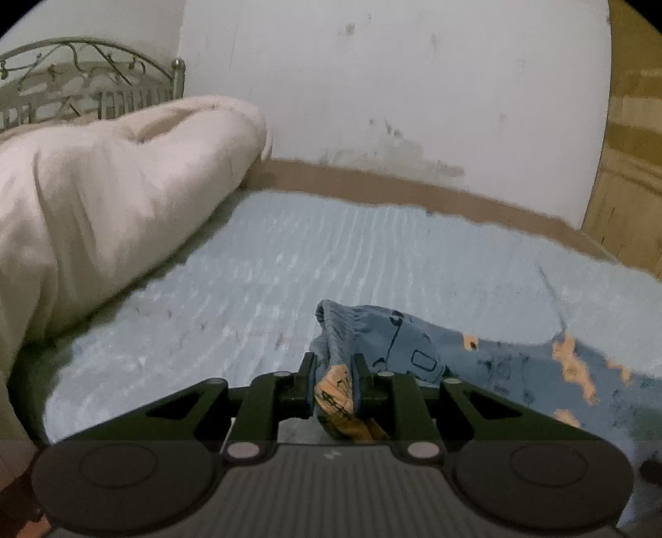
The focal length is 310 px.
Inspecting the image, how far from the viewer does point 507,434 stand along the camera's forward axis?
62mm

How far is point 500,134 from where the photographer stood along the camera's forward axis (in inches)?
45.64

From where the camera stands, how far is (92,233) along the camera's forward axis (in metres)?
0.220

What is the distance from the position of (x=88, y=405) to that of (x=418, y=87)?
150.7cm

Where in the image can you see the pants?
(435, 352)

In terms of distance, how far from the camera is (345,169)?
4.285 feet

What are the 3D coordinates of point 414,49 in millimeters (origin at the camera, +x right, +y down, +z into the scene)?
(360, -1081, 1049)

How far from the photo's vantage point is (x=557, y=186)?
1194 millimetres

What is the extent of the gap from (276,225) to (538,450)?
1.597 ft

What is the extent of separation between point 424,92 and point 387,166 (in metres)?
0.411

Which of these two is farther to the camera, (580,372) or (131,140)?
(131,140)

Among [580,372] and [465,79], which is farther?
[465,79]

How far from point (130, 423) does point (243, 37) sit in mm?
1741

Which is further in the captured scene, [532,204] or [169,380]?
[532,204]

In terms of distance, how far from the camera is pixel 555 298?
39.1 centimetres

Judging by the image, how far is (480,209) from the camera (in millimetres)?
1056

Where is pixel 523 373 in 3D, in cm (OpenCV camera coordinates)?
(15.7, 7.1, 21.5)

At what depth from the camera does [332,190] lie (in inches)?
37.90
